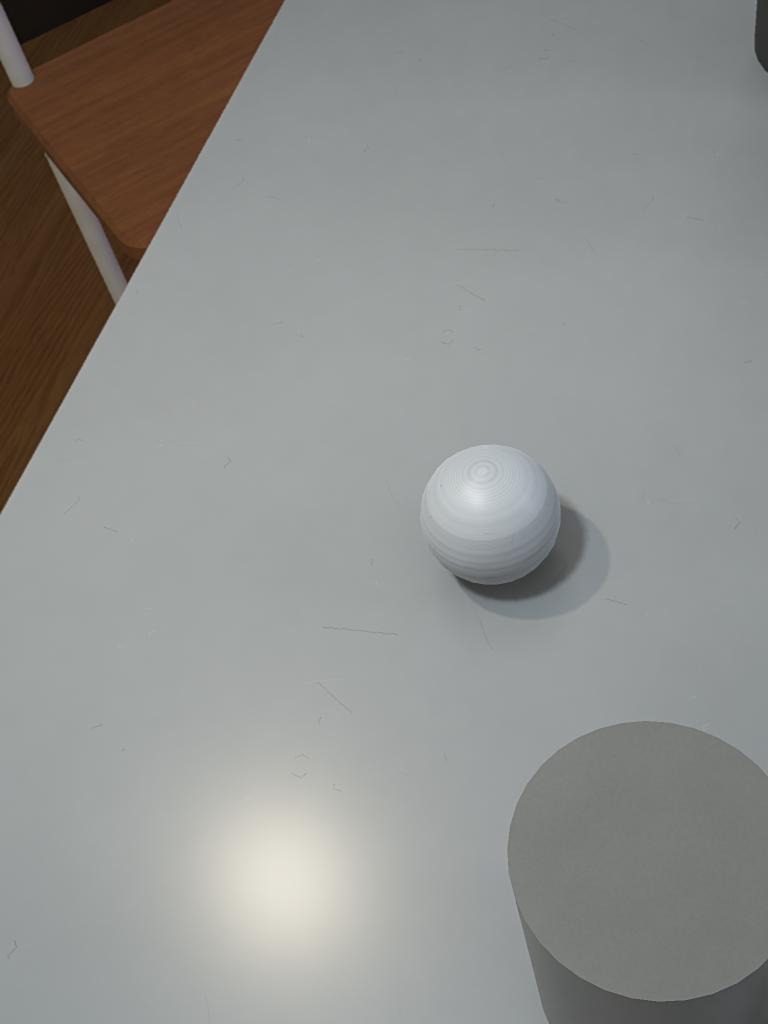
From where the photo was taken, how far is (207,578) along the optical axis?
412 mm

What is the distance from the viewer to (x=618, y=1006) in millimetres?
241

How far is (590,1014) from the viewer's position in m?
0.256

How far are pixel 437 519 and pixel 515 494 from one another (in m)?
0.024

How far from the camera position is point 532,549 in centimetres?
36.6

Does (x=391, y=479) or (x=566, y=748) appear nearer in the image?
(x=566, y=748)

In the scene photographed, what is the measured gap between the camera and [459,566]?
37.1 cm

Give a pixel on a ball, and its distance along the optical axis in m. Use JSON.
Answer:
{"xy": [490, 514], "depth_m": 0.360}

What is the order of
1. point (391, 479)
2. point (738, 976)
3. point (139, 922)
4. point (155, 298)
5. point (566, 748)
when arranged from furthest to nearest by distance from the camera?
point (155, 298), point (391, 479), point (139, 922), point (566, 748), point (738, 976)

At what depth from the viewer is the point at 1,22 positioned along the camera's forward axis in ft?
4.775

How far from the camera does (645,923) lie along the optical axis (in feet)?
0.792

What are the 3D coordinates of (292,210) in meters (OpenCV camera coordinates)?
(-0.038, -0.126, 0.520)

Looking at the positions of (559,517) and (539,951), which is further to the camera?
(559,517)

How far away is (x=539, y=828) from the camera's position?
25.7 cm

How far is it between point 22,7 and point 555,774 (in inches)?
99.16

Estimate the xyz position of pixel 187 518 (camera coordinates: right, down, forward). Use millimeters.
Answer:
(-68, 2, 429)

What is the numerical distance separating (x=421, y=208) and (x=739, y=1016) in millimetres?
344

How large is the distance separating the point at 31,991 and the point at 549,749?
15.7 centimetres
